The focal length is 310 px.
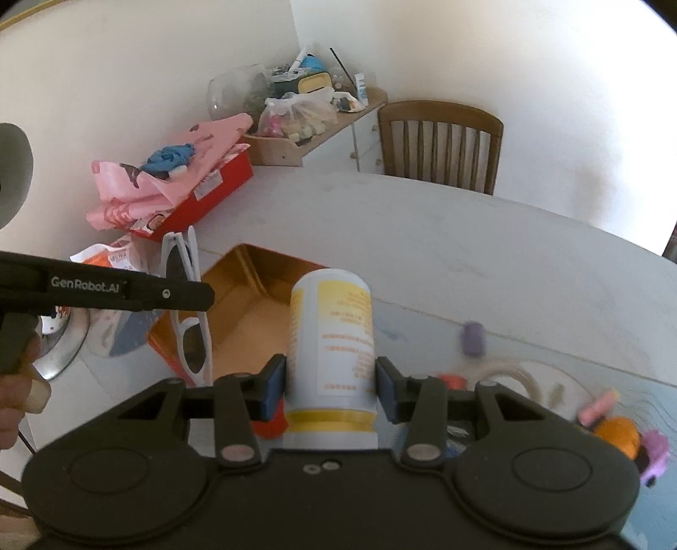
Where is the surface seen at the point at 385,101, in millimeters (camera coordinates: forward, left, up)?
(1011, -194, 700)

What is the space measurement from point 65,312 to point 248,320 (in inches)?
16.81

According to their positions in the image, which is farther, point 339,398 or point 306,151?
point 306,151

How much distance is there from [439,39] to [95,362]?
49.63 inches

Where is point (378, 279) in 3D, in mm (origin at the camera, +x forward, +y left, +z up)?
(409, -59, 13)

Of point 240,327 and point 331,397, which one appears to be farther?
point 240,327

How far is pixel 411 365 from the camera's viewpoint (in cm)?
31.6

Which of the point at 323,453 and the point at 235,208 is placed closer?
the point at 323,453

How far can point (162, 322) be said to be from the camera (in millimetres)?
333

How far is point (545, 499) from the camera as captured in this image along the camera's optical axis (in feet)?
0.120

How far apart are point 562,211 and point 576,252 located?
32.01 inches

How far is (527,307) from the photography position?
1.101 ft

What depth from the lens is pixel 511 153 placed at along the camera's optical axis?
3.068 ft

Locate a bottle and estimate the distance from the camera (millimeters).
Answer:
(330, 334), 130 millimeters

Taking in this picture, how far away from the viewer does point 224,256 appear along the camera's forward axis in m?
0.393

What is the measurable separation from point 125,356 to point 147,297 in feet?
1.131

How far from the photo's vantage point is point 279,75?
33.07 inches

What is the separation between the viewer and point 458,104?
0.873 meters
